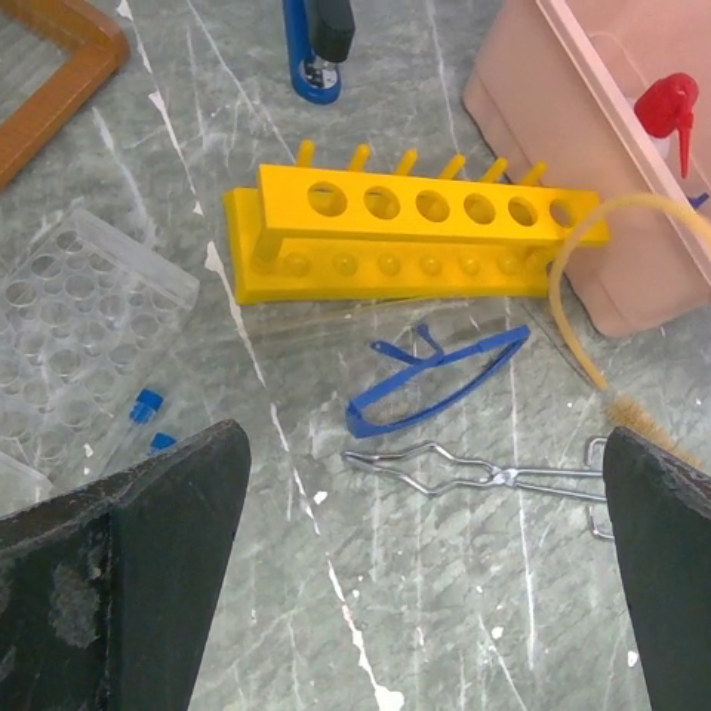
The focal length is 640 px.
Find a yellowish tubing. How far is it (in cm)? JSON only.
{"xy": [693, 222], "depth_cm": 38.6}
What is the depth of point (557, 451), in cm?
46.8
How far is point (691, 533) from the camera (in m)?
0.09
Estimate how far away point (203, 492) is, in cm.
12.2
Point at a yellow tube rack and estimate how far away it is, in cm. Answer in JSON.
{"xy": [348, 233], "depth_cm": 34.9}
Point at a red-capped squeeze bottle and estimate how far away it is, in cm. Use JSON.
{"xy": [667, 102], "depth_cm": 42.8}
